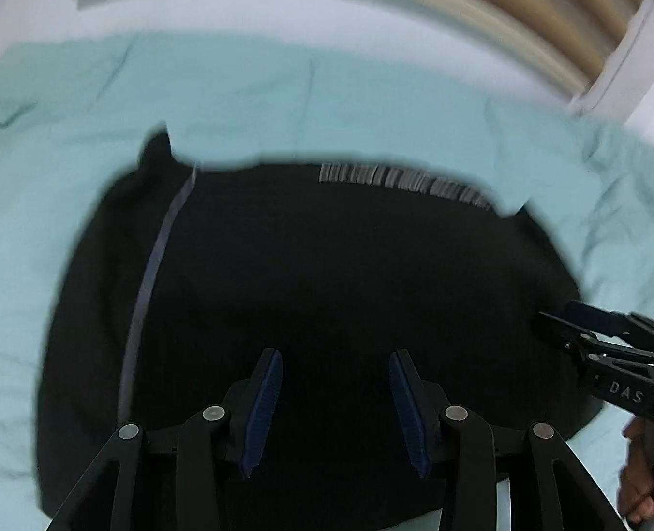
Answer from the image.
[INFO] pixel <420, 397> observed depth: 3.3 inches
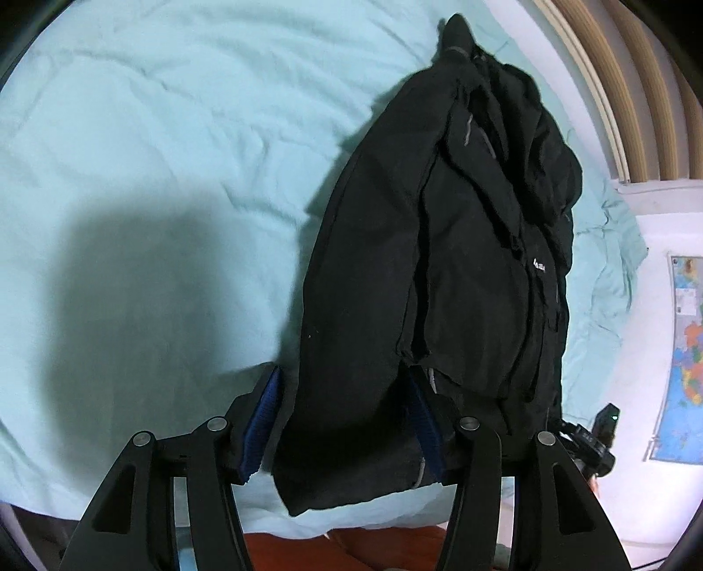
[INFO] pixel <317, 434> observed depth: 3.9 inches
